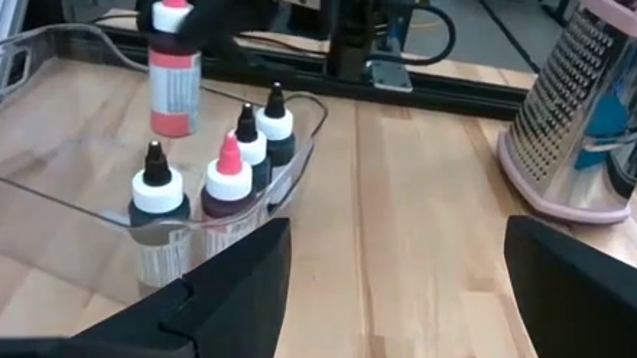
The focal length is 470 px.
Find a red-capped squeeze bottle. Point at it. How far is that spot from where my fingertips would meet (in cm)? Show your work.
Where the fingertips would meet: at (410, 242), depth ~ 10.9 cm
Red-capped squeeze bottle: at (172, 59), depth ~ 31.5 cm
Forward = object depth - fingertip depth = 31.5 - 10.9 = 20.6 cm
Right of the fingertips ~ -14.0 cm
Down from the fingertips ~ -8.8 cm
Straight-line distance = sqrt(forward**2 + right**2 + down**2) = sqrt(20.6**2 + (-14.0)**2 + (-8.8)**2) = 26.4 cm
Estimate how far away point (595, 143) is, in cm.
42.2
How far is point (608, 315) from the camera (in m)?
0.069
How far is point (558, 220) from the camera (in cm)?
46.3
